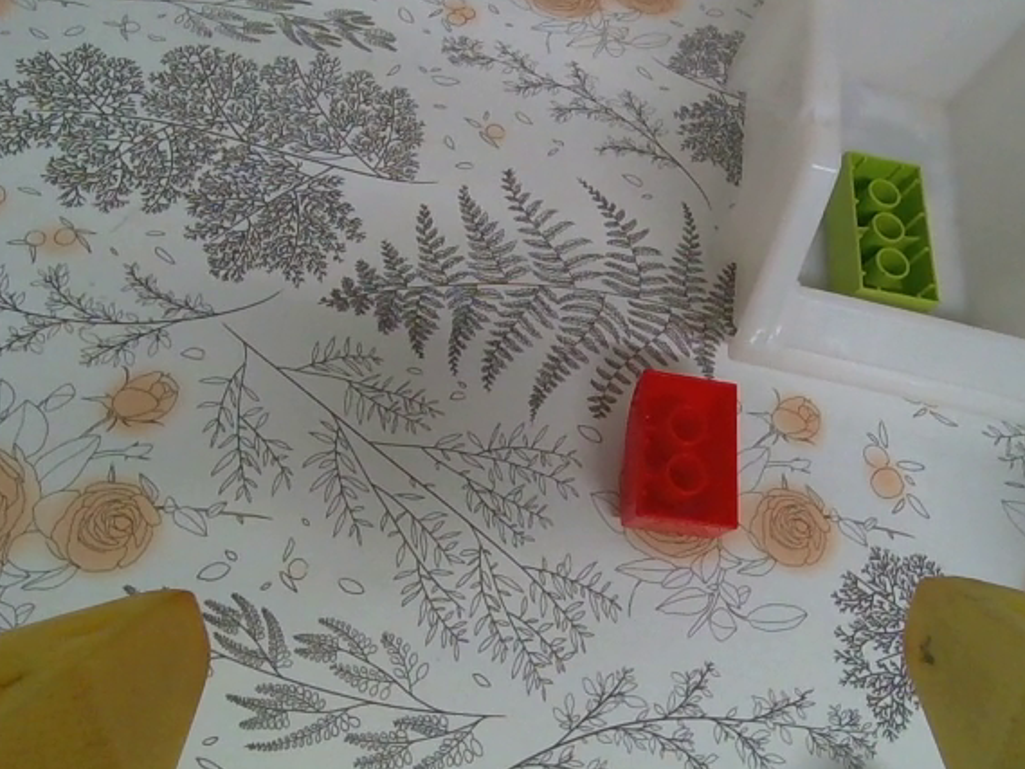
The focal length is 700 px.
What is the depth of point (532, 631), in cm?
21.3
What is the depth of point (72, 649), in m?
0.075
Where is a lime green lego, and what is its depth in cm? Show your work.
Location: (881, 262)
Edge pixels: (826, 235), (929, 228)
Span in the image = √((929 - 826)² + (235 - 228)²) = 103 px
Actual span ≈ 3.8 cm
Depth = focal length · actual span / span in the image = 700 · 3.8 / 103 = 25.8 cm
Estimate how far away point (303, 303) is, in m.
0.242
